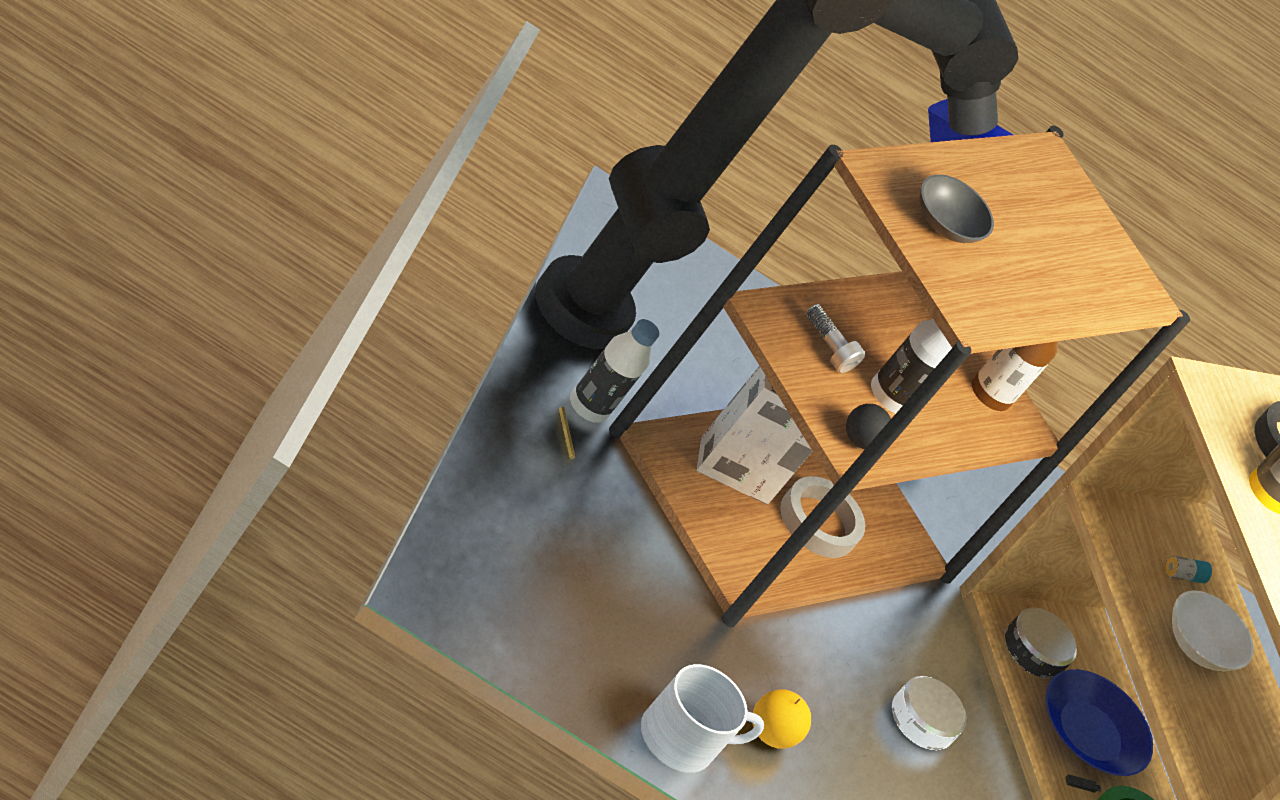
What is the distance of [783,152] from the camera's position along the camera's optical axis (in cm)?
608.4

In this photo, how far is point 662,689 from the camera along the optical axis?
4204 millimetres

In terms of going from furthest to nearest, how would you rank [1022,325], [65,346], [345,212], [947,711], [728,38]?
[728,38] > [345,212] > [65,346] > [947,711] > [1022,325]

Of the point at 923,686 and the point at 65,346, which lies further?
the point at 65,346

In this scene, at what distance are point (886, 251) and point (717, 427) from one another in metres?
1.661

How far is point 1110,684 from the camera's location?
4.534m

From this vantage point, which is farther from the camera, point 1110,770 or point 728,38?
point 728,38

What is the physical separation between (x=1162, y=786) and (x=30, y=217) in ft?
5.689

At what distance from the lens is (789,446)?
4400 mm

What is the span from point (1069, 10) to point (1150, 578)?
8.478 feet

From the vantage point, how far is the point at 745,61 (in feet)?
13.915

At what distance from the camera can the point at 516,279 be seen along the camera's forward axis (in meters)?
5.555

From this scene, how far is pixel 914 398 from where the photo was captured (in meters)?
4.060

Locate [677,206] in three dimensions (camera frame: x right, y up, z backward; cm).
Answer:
(4.3, 22.3, -436.0)

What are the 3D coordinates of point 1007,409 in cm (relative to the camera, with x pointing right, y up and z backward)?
(42.8, -1.1, -439.9)

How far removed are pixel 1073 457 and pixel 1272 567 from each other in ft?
5.994

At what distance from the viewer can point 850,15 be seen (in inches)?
163.65
